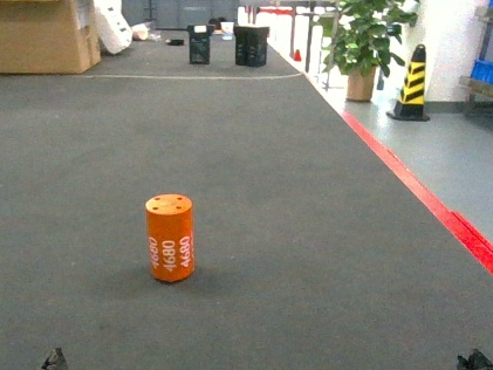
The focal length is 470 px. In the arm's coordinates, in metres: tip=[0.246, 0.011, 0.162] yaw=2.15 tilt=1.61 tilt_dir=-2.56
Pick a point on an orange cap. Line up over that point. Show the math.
Orange cap: pixel (171, 237)
Going straight down, the gripper lands: below the picture
Error right in the picture ≈ -0.053 m
Error up in the picture ≈ 0.310 m
Picture right, in the arm's axes = (cos(yaw), sin(yaw)) = (cos(2.15), sin(2.15)) = (-0.547, 0.837)
Picture up, in the arm's axes = (-sin(yaw), cos(yaw)) = (-0.837, -0.547)
Move = error right × picture right + error up × picture up = -0.053 × (-0.547, 0.837) + 0.310 × (-0.837, -0.547) = (-0.230, -0.214) m
New position = tip + move = (0.246, 0.011) + (-0.230, -0.214) = (0.016, -0.203) m
Length of the move = √((-0.230)² + (-0.214)²) = 0.314 m
Lined up before the move (within 0.02 m)? 0.314 ≥ 0.02, so no
